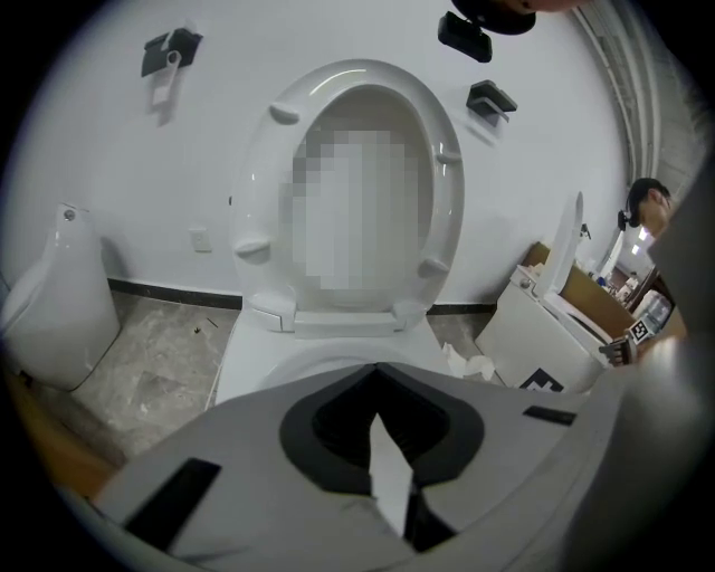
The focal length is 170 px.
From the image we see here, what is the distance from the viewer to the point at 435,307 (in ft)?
3.12

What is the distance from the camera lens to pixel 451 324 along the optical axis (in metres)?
0.95

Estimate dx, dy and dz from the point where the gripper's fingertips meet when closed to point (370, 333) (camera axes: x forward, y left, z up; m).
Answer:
(0.180, 0.005, -0.039)

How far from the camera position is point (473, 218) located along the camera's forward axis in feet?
2.14

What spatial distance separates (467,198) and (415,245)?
54.0 cm

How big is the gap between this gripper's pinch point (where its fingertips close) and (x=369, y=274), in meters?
0.18

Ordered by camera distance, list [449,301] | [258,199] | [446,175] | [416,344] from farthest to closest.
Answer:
[449,301] → [416,344] → [446,175] → [258,199]

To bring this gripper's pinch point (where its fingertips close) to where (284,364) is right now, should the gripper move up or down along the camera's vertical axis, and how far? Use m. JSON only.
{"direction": "down", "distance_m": 0.072}

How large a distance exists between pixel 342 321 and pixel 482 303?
115.2 centimetres

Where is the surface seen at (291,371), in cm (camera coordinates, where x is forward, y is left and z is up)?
(23.8, 12.5, -14.5)

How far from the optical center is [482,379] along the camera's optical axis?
0.66 m

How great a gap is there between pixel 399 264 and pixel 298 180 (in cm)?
19.7

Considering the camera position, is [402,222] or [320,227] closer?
[320,227]

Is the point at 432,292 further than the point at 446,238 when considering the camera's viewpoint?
Yes

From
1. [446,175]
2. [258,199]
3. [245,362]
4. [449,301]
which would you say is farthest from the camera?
[449,301]

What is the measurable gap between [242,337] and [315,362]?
13.2 centimetres

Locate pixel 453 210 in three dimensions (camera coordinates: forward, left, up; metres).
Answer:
(0.252, -0.140, 0.118)

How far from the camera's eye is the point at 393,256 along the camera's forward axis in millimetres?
284

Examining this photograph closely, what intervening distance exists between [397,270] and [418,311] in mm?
92

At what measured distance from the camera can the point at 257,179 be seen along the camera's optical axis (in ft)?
0.55

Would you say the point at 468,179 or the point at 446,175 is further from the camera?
the point at 468,179

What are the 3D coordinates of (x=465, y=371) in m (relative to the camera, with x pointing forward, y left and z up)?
(0.674, -0.454, -0.425)

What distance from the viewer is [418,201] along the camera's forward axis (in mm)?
251

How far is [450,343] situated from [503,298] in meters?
0.35

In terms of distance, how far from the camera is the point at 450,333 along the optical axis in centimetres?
88.5

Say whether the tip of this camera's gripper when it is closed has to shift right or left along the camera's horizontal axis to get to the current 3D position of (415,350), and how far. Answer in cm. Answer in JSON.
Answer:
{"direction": "right", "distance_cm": 7.8}

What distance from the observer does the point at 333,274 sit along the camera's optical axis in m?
0.26
